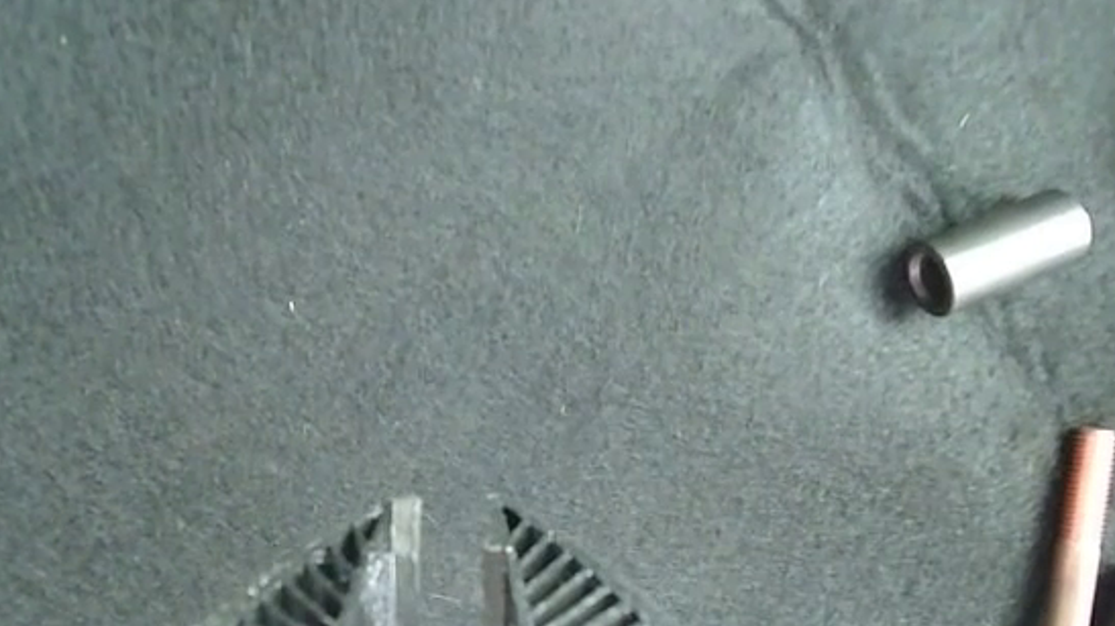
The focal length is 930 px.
required jaw opening for the sleeve at column 999, row 255 (inches)	0.6
depth at the sleeve at column 999, row 255 (inches)	7.4
3D distance between the bolt at column 1071, row 582 and the sleeve at column 999, row 255 (inches)	3.1
the bolt at column 1071, row 582 z distance from camera (inches)	8.3
